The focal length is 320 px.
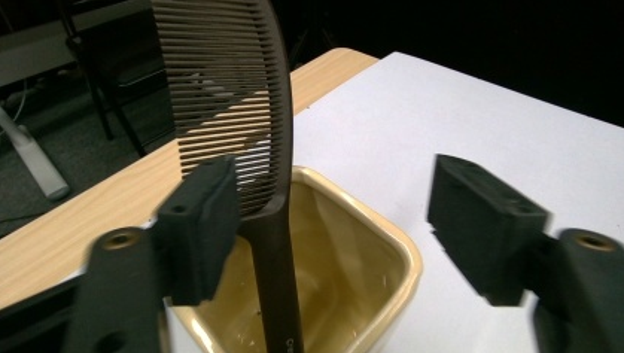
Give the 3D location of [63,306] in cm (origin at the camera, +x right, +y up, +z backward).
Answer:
(-4.8, -2.5, -6.2)

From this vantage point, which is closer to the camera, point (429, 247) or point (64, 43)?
point (429, 247)

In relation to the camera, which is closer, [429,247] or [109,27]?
[429,247]

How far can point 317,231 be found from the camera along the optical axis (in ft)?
0.580

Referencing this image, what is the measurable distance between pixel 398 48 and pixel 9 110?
1.611 m

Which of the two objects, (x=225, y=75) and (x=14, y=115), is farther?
(x=14, y=115)

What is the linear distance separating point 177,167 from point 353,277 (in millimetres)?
240

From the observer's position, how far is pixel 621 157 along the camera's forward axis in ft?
1.056

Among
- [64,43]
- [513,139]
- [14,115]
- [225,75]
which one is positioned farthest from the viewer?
[14,115]

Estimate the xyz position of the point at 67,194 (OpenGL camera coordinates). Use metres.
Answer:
(-0.858, -0.063, -1.129)

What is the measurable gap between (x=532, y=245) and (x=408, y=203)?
214 mm

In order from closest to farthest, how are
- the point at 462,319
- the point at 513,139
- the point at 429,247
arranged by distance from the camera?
the point at 462,319 < the point at 429,247 < the point at 513,139

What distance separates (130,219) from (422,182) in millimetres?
270

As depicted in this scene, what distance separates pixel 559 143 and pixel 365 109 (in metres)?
0.205

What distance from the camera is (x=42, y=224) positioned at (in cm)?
29.2

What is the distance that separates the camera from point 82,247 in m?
0.275

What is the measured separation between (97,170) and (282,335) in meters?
1.330

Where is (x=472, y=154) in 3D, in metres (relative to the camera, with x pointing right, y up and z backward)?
(0.162, 0.022, -0.323)

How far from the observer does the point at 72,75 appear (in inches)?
62.75

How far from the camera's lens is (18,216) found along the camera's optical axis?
3.522ft

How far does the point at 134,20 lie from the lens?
3.516 feet

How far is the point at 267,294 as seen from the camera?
127 millimetres

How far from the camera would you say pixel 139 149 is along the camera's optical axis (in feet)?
3.301
